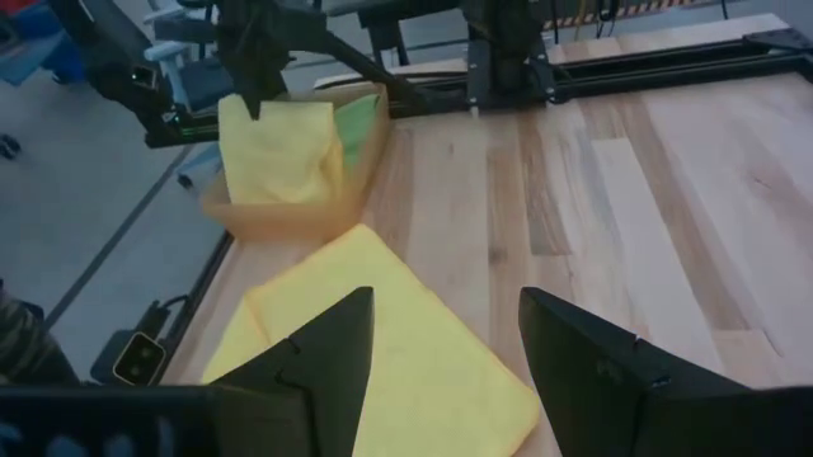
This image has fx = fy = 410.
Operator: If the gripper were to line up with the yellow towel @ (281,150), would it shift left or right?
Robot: left
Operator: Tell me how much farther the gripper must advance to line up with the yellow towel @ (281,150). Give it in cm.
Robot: 36.7 cm
